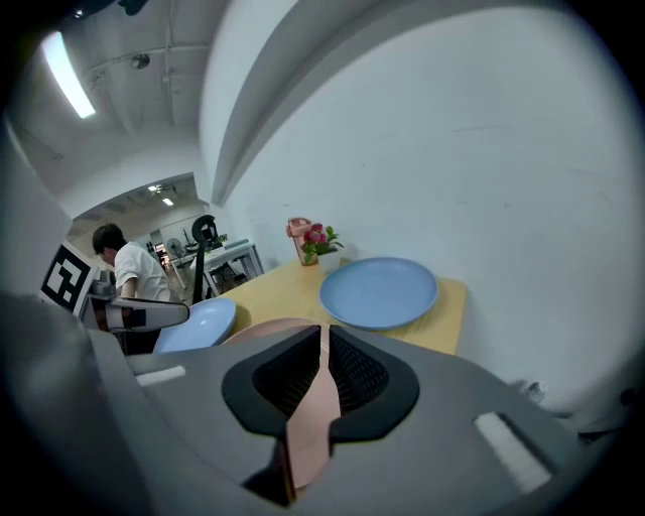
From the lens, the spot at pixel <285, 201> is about 0.686 meters away.
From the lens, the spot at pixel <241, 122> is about 0.578 meters away.
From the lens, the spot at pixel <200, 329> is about 0.304 meters away.
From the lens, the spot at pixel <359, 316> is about 0.261 meters away.
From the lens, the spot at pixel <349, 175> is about 0.397 meters away.
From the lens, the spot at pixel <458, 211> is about 0.239 meters away.
